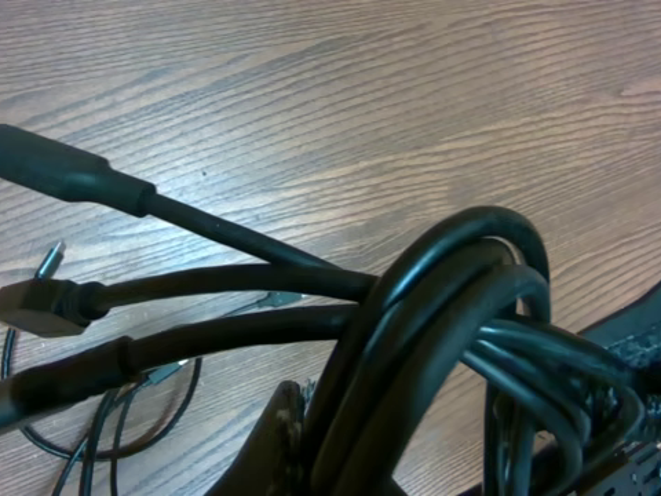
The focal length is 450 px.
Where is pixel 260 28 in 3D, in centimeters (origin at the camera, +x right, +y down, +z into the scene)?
(-6.2, -19.6, 39.7)

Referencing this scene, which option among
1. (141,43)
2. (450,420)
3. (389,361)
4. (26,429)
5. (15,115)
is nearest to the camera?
(389,361)

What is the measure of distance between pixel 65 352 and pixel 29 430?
2.23 inches

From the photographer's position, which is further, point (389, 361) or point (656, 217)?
point (656, 217)

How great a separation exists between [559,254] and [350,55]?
0.302 m

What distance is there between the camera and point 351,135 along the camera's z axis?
41.6cm

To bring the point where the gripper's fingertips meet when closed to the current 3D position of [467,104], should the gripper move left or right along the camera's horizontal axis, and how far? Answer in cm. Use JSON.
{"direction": "right", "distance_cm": 14.5}

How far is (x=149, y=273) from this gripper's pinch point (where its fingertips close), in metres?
0.283

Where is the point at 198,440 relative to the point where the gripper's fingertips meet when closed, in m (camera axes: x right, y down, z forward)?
(-0.098, 0.115, 0.247)

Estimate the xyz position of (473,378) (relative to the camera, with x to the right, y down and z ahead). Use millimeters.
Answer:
(137, 125, 433)

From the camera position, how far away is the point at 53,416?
311mm

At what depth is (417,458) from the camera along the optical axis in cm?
40.4

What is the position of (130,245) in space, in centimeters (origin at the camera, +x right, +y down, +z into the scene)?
(-15.5, -0.2, 34.0)

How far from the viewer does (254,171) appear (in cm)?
38.0

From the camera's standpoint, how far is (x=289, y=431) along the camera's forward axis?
7.1 centimetres

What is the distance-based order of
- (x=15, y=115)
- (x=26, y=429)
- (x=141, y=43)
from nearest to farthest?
(x=26, y=429) → (x=15, y=115) → (x=141, y=43)

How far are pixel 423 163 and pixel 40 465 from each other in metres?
0.399

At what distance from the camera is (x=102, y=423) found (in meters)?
0.317

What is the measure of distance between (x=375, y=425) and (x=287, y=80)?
0.381 meters

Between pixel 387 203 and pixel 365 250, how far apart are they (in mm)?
50

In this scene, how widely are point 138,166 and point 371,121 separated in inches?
8.33

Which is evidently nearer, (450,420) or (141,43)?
(141,43)

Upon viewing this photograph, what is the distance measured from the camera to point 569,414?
8.8 cm

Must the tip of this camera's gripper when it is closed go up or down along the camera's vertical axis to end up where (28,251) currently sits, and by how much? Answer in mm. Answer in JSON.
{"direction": "up", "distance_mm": 31}

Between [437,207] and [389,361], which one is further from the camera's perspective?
[437,207]

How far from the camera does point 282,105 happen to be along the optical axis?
0.396m

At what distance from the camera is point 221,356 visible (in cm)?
35.4
